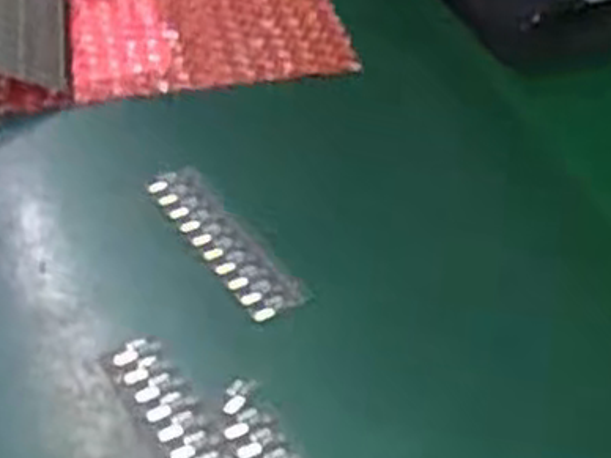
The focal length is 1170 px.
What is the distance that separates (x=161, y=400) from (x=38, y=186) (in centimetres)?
21.1

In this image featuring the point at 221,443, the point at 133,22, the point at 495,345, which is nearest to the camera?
the point at 221,443

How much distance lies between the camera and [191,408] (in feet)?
1.331

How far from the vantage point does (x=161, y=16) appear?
23.63 inches

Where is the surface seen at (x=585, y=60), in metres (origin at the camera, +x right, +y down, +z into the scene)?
(0.135, -0.082, 0.566)

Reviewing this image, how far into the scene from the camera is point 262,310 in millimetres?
439

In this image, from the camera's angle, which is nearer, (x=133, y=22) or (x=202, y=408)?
(x=202, y=408)

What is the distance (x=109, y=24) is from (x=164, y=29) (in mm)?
30

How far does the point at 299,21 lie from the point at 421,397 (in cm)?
19.5

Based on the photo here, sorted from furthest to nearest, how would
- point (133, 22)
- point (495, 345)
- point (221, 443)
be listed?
1. point (133, 22)
2. point (495, 345)
3. point (221, 443)

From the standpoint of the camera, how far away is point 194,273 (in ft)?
1.870

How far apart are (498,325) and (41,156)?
9.54 inches

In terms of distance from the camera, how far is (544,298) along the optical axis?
1.736 feet

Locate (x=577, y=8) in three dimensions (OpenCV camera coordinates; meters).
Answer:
(0.135, -0.109, 0.581)

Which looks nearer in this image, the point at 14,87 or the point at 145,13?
the point at 14,87

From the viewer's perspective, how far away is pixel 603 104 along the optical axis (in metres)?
0.547

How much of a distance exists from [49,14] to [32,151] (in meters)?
0.069

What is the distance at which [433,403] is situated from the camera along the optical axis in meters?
0.545

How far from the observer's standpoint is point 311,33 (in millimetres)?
576

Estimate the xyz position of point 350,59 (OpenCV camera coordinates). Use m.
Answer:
(0.021, -0.081, 0.560)

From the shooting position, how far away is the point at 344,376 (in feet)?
1.840

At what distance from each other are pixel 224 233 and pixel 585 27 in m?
0.225
